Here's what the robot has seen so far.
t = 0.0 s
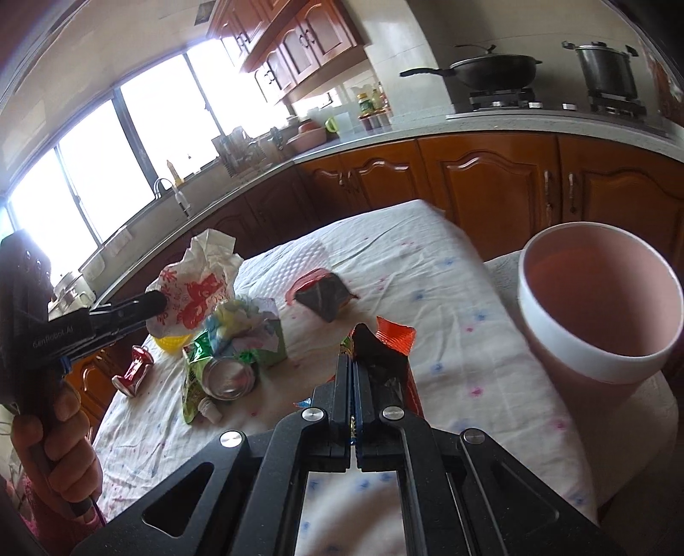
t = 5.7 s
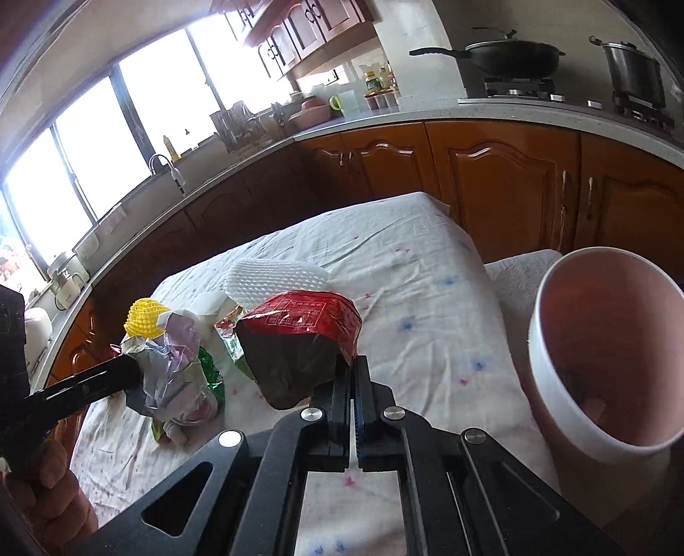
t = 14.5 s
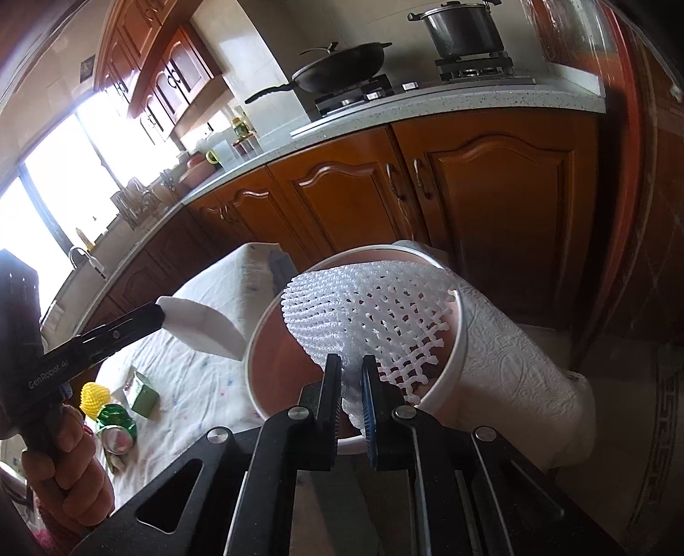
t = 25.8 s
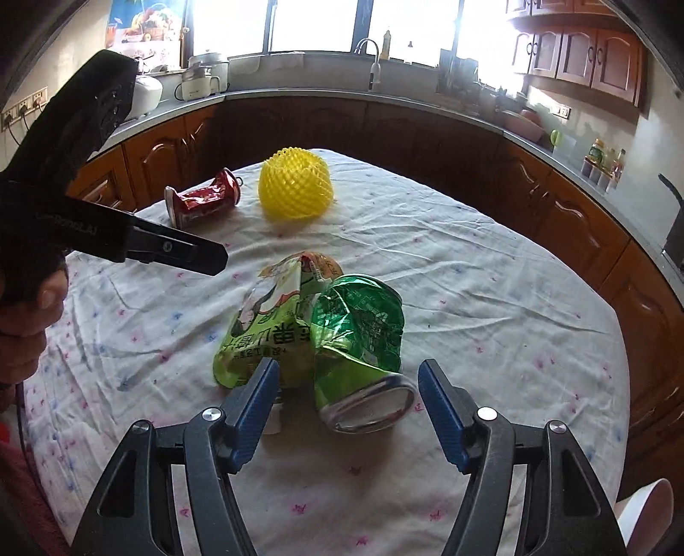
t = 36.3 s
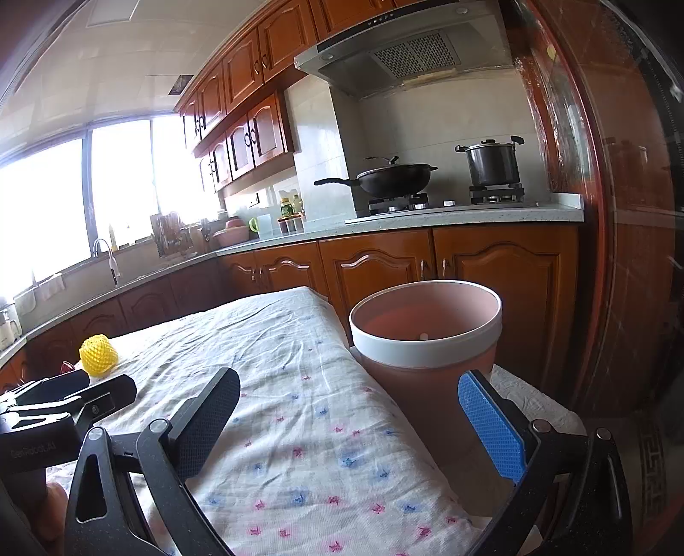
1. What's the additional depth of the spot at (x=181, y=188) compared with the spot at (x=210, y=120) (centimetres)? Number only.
46.1
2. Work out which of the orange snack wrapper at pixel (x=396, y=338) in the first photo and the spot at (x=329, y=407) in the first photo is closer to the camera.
spot at (x=329, y=407) in the first photo
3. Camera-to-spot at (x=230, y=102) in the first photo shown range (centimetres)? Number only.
155.9
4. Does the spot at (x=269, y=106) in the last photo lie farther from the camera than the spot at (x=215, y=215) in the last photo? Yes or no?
no
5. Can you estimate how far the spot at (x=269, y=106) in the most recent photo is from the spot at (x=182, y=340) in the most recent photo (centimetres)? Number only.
142.8
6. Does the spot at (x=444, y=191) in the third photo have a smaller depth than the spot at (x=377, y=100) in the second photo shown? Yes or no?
yes
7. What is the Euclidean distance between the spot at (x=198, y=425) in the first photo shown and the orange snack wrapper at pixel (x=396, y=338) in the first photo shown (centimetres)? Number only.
25.2
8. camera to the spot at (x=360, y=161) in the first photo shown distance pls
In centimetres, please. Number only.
100.8
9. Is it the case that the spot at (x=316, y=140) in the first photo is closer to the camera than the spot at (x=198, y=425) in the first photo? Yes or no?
no
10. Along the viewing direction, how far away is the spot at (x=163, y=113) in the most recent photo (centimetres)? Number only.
154.2
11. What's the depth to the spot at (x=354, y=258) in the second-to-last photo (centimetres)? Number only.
25.0
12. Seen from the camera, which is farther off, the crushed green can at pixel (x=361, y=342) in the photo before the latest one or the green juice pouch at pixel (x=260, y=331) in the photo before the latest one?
green juice pouch
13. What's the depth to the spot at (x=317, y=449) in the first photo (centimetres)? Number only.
6.8
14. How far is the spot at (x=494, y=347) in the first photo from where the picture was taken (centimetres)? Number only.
18.6
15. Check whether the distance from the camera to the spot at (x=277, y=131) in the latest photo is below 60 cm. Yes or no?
no
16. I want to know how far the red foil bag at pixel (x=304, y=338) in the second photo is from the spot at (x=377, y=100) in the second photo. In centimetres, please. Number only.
138.0
